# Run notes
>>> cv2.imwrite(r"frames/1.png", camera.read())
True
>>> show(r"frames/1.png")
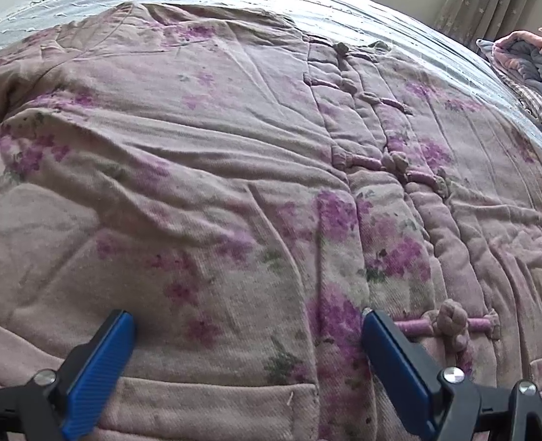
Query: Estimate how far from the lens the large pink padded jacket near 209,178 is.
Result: about 137mm
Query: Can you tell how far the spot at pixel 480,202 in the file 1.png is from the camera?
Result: about 191mm
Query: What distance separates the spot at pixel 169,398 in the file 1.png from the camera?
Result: about 82mm
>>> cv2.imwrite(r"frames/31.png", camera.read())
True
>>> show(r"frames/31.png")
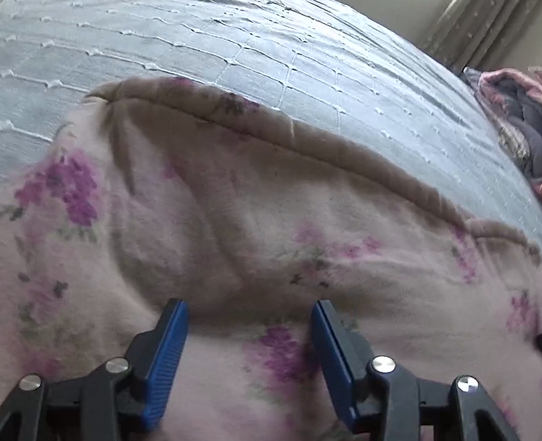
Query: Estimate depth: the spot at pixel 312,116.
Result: about 322mm
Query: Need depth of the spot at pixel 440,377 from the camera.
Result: about 114mm
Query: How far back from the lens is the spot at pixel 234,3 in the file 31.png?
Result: about 510mm
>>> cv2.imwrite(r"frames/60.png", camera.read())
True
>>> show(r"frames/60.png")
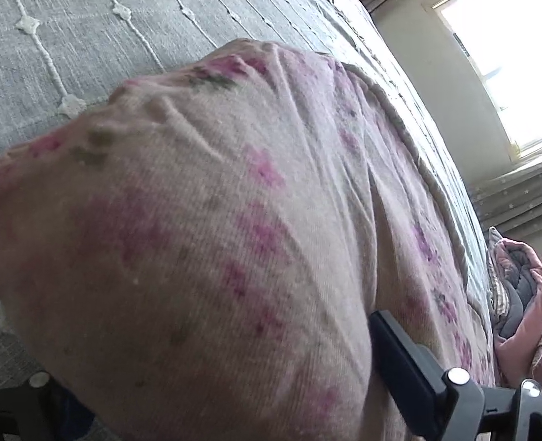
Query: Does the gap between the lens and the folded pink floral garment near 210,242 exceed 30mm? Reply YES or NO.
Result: YES
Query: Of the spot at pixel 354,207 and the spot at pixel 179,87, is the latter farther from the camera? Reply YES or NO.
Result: NO
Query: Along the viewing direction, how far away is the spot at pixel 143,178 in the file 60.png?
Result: about 59mm
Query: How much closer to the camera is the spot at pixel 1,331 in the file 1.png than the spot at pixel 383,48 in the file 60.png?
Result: 902mm
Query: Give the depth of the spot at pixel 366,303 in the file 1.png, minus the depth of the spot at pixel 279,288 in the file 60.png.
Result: 54mm
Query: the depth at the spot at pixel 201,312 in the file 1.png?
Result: about 102mm
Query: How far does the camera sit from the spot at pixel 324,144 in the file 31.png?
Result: about 159mm
